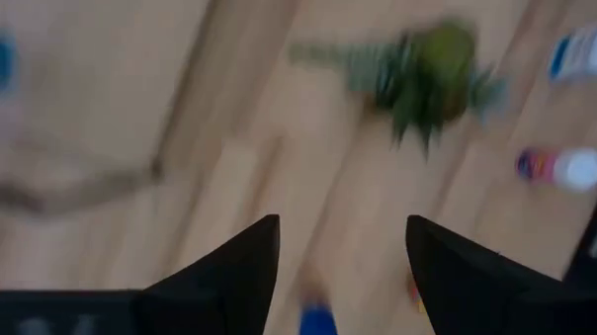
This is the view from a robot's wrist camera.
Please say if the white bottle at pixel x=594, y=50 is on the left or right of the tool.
Right.
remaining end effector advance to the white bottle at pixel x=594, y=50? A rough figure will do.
Around 26 centimeters.
